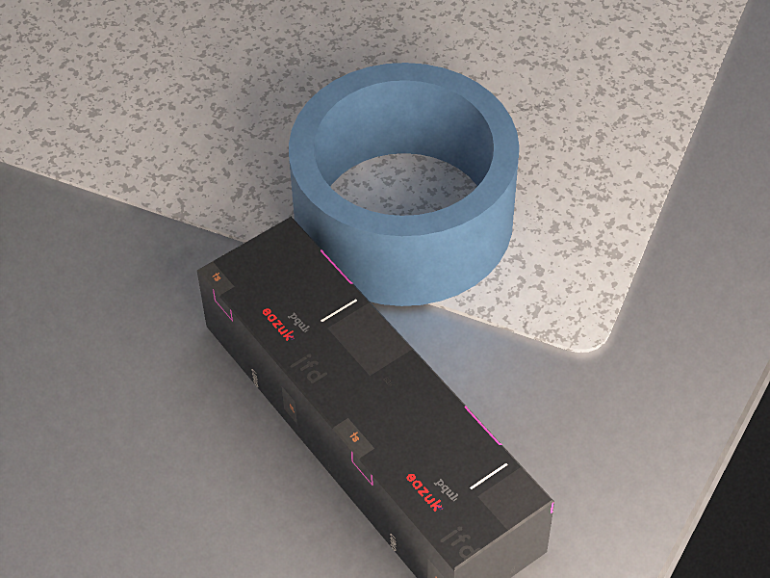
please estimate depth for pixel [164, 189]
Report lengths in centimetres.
73.0
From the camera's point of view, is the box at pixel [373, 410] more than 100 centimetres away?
Nope.
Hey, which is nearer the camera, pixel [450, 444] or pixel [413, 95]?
pixel [450, 444]
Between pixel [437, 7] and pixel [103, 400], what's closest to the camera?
pixel [103, 400]
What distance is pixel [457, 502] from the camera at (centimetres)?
58.9
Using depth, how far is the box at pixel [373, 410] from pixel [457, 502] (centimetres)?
5.0
